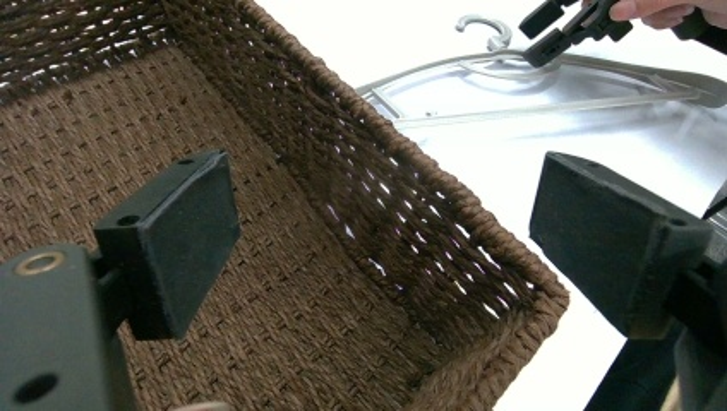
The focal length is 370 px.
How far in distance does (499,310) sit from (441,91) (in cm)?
26.3

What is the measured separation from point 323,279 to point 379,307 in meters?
0.040

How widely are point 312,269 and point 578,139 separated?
0.285 m

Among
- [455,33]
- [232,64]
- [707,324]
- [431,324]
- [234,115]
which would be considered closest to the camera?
[707,324]

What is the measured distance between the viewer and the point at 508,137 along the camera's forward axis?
13.48 inches

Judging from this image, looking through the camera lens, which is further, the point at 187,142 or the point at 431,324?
the point at 187,142

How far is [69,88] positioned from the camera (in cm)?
29.9

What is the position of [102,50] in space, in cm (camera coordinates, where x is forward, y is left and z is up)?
(31.5, 22.2, 13.2)

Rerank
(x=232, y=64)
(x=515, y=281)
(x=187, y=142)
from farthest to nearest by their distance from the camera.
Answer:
(x=187, y=142) → (x=232, y=64) → (x=515, y=281)

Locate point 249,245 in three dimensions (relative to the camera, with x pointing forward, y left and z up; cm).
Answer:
(24.6, 7.5, -2.7)

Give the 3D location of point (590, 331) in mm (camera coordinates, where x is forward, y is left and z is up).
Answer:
(247, -154, -85)

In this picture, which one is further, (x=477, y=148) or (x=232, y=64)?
(x=477, y=148)

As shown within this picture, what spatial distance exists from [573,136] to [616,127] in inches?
2.20

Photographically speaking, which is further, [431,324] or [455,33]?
[455,33]

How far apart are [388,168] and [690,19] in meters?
0.355

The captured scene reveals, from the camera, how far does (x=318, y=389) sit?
20.4 cm

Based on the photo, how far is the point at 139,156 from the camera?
0.274m

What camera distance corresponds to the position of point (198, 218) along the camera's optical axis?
0.081 meters

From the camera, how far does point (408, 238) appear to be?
0.188 meters

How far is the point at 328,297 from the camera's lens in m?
0.234

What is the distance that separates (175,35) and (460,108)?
27.4cm

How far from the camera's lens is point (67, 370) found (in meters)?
0.045

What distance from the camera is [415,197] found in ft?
0.541
